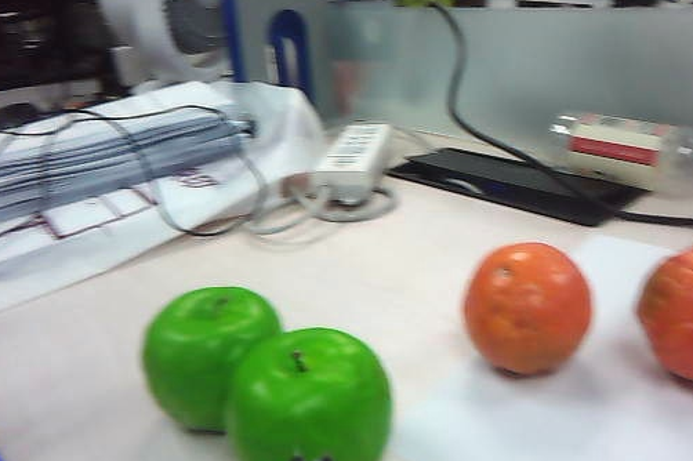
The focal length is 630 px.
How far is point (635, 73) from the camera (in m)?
0.63
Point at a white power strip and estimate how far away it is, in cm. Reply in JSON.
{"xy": [352, 167], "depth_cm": 62.8}
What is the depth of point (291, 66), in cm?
89.9
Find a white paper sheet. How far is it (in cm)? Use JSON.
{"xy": [623, 458], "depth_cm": 31.5}
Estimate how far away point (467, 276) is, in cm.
49.5
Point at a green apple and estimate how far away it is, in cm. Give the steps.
Position in the image: (202, 334)
Opposite edges: (166, 412), (239, 287)
Apparent span = √((239 - 166)² + (412 - 287)²) = 145 px
Actual span ≈ 7.9 cm
Distance from the camera = focal length · actual span / apparent span = 630 · 7.9 / 145 = 34.3 cm
